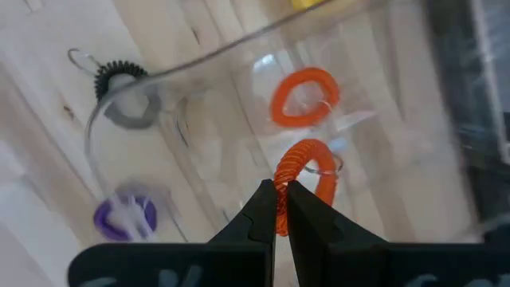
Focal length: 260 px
Query: How much distance separates the camera from the black keychain @ (115, 68)?
A. 0.197 m B. 0.419 m
Result: A.
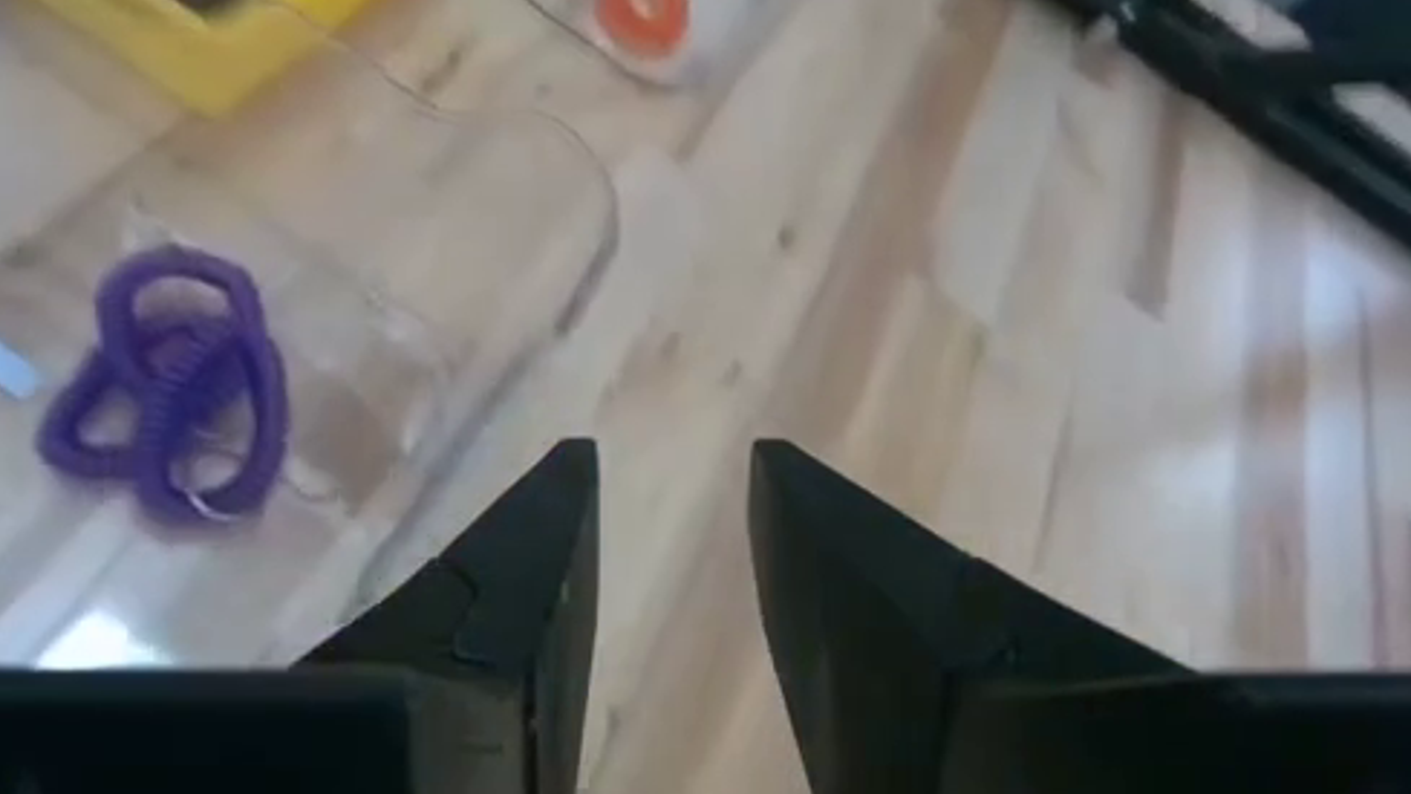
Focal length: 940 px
Query: How much distance separates the camera from the orange keychain @ (642, 1)?
A. 1.347 m B. 2.346 m C. 0.774 m D. 0.445 m
Result: D.
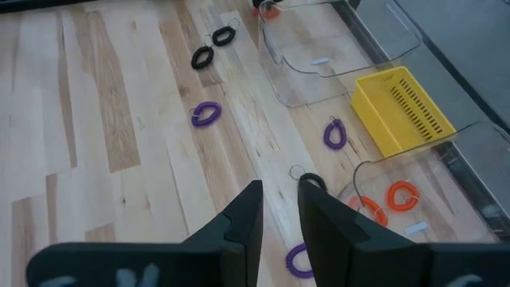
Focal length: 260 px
Query: How much distance separates the camera from the purple keychain @ (199, 123)?
A. 0.947 m B. 2.049 m C. 0.437 m
Result: C.
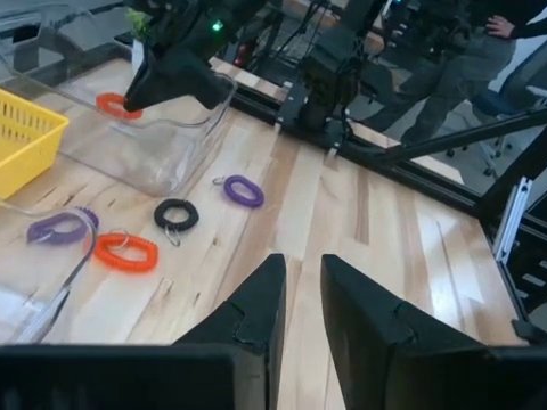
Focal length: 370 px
Query: How much distance separates the camera from the black spring keychain @ (173, 228)?
A. 1.954 m B. 0.185 m C. 0.890 m D. 0.406 m
Result: D.
